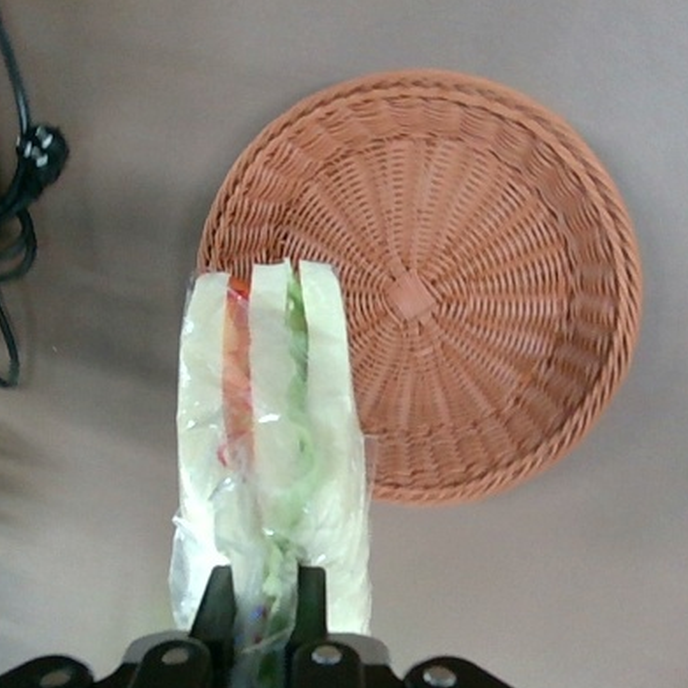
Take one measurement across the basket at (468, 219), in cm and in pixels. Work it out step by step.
Physical size ≈ 28.4 cm
Edges: (310, 97), (574, 442)
Apparent size = sqrt((574 - 310)^2 + (442 - 97)^2) = 434 px
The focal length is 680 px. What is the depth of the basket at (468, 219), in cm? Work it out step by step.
Depth = focal length * physical size / apparent size = 680 * 28.4 / 434 = 44.5 cm
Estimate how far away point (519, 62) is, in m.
0.44
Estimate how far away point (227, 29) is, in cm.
47.1
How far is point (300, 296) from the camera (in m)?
0.21
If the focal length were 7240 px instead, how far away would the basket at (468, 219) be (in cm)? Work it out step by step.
Depth = focal length * physical size / apparent size = 7240 * 28.4 / 434 = 473.8 cm
